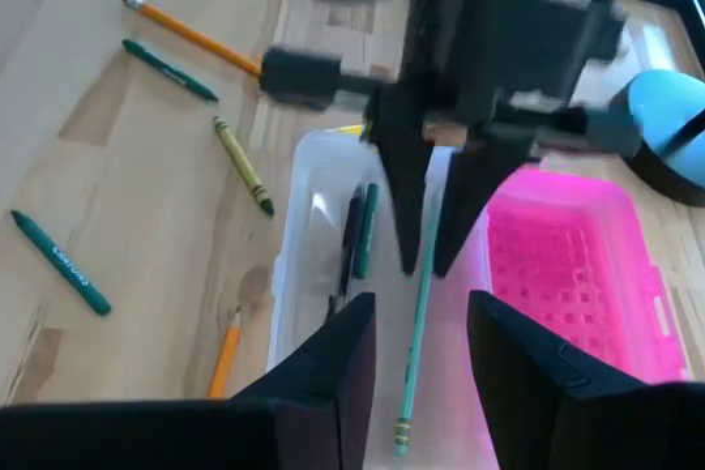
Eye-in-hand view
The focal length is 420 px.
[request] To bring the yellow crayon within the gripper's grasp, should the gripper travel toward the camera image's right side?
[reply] no
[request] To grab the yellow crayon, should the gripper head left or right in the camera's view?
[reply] left
